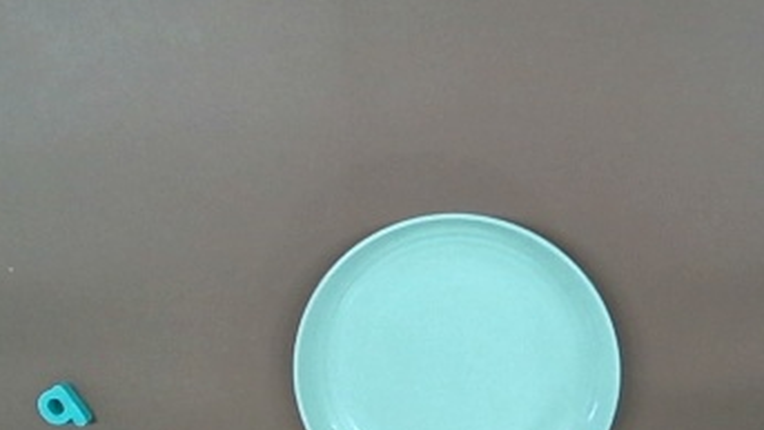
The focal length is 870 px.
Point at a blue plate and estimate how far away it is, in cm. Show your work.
Location: (457, 348)
Edges: (295, 370), (618, 370)
Apparent span = 618 - 295 = 323 px
Actual span ≈ 19.6 cm
Distance from the camera = focal length · actual span / apparent span = 870 · 19.6 / 323 = 52.8 cm
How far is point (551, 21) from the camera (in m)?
0.50
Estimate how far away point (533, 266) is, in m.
0.52
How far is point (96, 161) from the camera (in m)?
0.53
